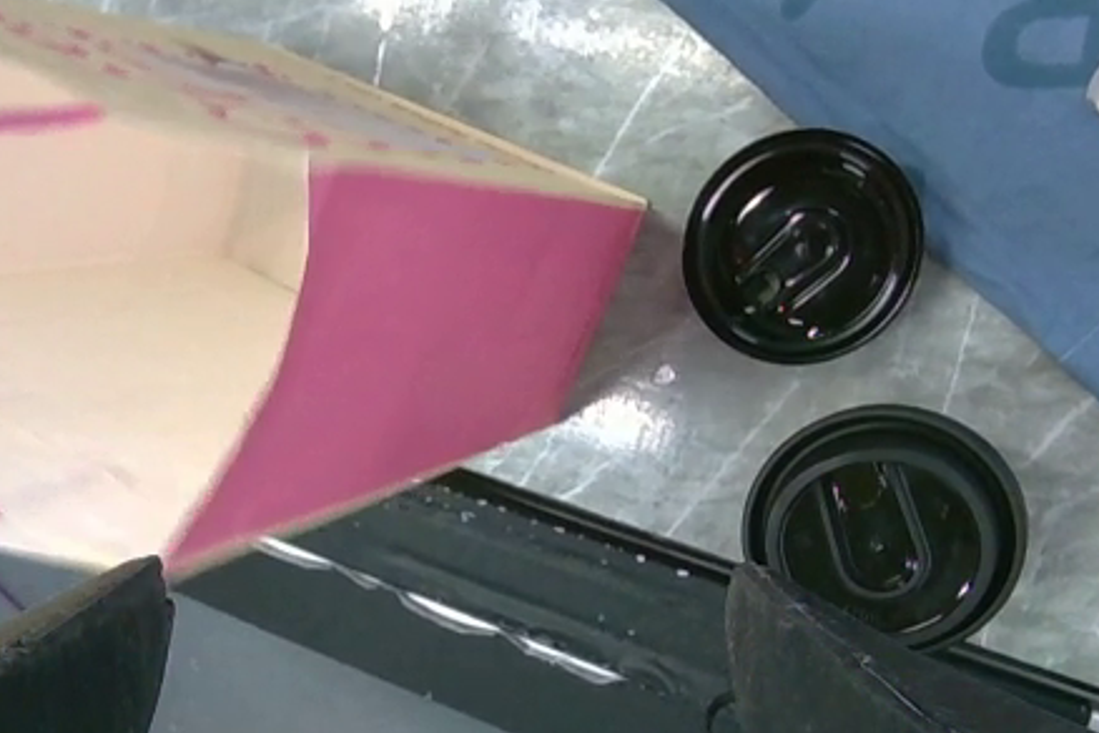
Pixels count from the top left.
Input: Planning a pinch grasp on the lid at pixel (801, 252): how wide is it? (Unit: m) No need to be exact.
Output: 0.09 m or so.
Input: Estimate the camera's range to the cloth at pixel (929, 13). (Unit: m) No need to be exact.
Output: 0.37 m from the camera.
